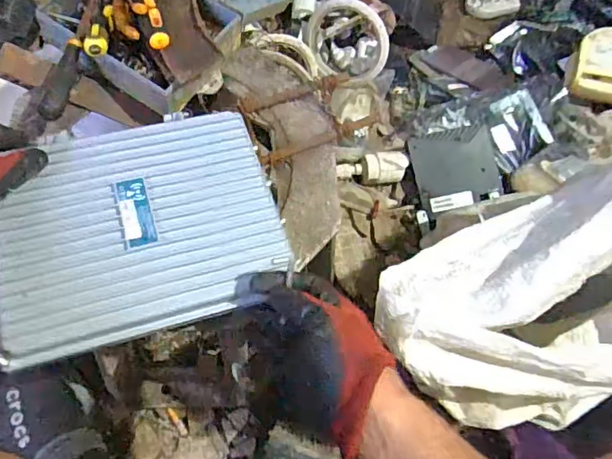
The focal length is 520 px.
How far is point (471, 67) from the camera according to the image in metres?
1.160

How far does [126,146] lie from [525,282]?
16.03 inches

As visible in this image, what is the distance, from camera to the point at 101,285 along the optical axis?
453 millimetres

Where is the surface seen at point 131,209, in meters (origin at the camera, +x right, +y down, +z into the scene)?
(-0.168, -0.020, 0.476)

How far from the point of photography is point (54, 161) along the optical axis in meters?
0.482

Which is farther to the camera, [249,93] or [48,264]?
[249,93]

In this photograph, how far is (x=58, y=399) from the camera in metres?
0.693

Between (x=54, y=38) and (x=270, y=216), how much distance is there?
0.366 metres

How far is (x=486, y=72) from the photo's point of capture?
1151 mm

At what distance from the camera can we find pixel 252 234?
50.5cm

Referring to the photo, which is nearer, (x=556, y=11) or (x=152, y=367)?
(x=152, y=367)

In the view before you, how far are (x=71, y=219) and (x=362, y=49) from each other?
809 millimetres

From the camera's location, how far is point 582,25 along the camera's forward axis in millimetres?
1113

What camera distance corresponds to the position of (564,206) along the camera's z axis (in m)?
0.609

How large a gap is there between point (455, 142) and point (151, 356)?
66.3cm

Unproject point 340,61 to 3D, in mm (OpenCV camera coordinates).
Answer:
(66, -353, 1069)

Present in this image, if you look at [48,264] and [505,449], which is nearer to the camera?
[48,264]

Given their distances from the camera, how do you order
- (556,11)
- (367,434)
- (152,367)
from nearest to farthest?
(367,434)
(152,367)
(556,11)

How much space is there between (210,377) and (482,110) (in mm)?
696

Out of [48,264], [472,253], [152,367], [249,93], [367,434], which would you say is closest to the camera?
[367,434]

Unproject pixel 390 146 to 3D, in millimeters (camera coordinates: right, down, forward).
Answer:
(160, -169, 1043)

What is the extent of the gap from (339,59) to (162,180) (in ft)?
2.231

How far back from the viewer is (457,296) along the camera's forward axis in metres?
0.515
